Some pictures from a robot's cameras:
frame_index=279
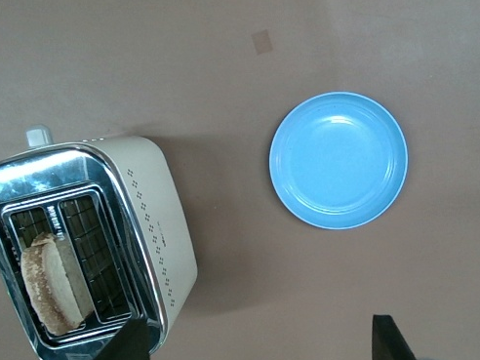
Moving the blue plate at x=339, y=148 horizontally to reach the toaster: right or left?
left
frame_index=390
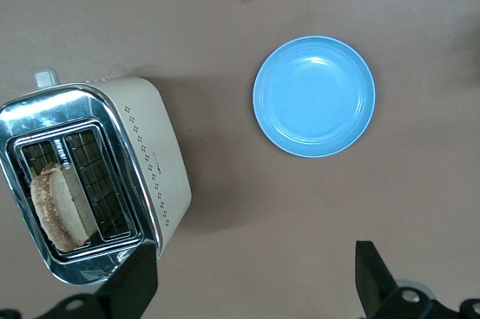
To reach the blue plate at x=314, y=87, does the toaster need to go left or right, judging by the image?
right
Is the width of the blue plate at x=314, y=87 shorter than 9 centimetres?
no
